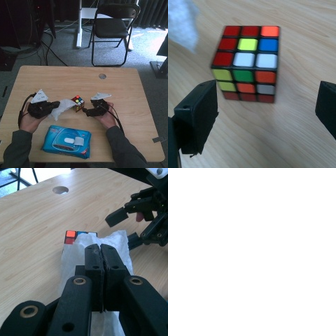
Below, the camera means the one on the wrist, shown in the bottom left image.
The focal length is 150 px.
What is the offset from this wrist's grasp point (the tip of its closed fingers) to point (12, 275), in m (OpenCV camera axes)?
(-0.140, 0.035, 0.161)

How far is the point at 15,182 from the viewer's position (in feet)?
5.329

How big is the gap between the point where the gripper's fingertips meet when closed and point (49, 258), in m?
0.204

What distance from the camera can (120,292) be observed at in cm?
8.0

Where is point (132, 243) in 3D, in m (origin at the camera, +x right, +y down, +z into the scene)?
(0.074, -0.013, 0.231)

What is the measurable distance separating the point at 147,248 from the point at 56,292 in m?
0.214

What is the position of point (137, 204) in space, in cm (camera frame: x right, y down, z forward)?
(9.2, -8.3, 26.1)

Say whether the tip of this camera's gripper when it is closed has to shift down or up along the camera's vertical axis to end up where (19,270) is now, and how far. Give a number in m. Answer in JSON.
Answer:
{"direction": "down", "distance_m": 0.027}

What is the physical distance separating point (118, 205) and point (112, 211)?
3.8cm

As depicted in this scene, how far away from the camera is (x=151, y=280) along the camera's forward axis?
0.925ft

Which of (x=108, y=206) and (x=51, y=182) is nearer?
(x=108, y=206)

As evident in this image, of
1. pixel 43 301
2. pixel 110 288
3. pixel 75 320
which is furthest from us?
pixel 43 301

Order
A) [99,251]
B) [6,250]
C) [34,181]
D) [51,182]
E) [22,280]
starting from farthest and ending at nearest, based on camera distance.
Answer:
[34,181]
[51,182]
[6,250]
[22,280]
[99,251]

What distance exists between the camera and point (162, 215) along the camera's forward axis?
0.713ft

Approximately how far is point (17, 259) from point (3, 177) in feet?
6.005

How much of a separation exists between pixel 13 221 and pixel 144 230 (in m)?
0.301

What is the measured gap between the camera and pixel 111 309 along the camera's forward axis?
3.35 inches

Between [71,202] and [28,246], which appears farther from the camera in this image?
[71,202]

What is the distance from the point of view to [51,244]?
12.88 inches

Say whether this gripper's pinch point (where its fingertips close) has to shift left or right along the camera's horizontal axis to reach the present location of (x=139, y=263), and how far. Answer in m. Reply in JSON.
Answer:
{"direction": "right", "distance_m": 0.100}

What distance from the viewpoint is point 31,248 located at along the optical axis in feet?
1.040

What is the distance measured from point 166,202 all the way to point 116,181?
35.0 centimetres

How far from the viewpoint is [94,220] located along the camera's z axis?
384 millimetres

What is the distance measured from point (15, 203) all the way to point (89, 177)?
0.897 ft

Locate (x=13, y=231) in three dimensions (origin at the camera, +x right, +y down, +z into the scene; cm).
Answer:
(-16.0, -4.7, 34.7)

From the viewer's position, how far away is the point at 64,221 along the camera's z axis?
377 mm

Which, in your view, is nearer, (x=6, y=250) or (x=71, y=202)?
(x=6, y=250)
